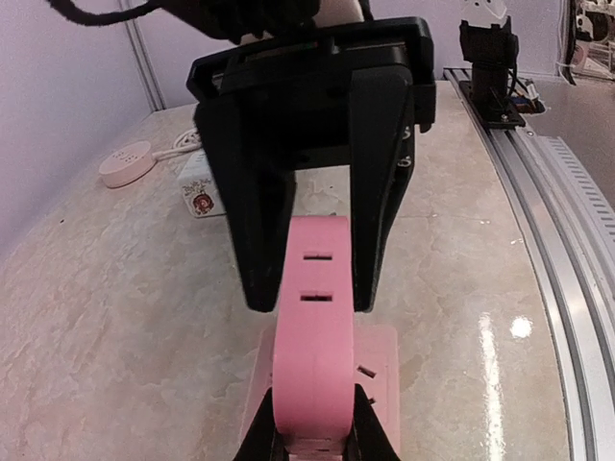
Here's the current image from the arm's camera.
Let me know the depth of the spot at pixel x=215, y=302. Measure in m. 0.277 m
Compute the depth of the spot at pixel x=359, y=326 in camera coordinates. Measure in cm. 22.8 cm
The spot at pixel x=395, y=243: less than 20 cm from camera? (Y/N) N
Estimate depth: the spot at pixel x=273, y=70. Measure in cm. 11.4 cm
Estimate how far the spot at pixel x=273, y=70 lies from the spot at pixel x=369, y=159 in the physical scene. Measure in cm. 5.0 cm
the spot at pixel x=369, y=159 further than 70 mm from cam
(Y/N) Y
